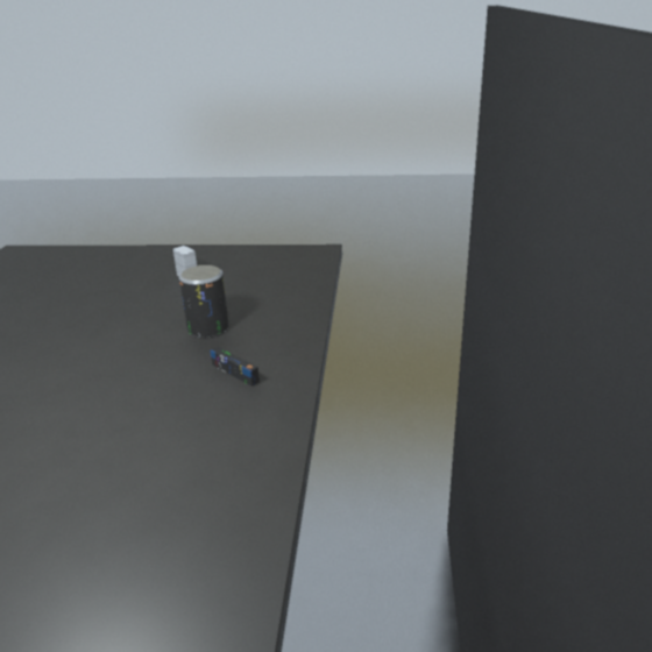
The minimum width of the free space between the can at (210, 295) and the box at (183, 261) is 19 cm.
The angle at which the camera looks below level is 28 degrees.
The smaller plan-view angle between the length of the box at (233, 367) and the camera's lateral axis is 43 degrees.
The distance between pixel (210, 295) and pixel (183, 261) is 27 cm.
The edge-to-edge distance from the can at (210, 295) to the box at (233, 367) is 8 cm.
